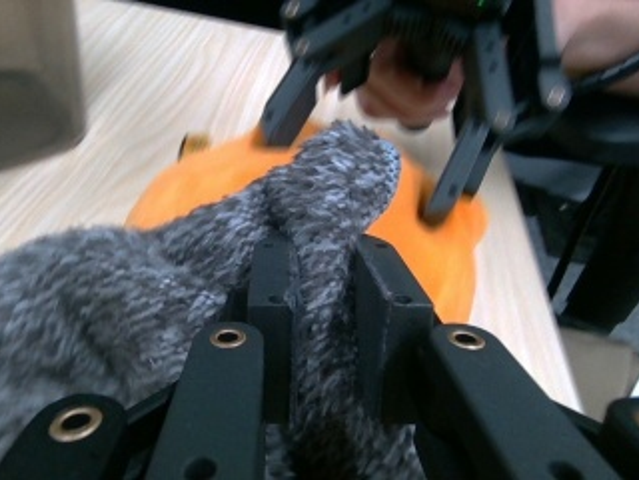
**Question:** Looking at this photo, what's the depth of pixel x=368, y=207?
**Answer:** approximately 110 millimeters

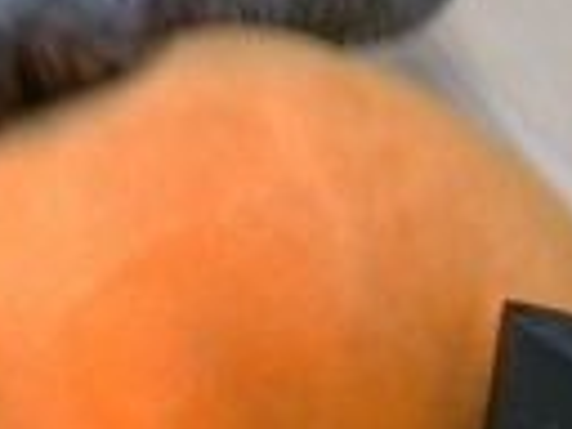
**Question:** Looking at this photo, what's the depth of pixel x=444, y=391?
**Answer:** approximately 100 millimeters

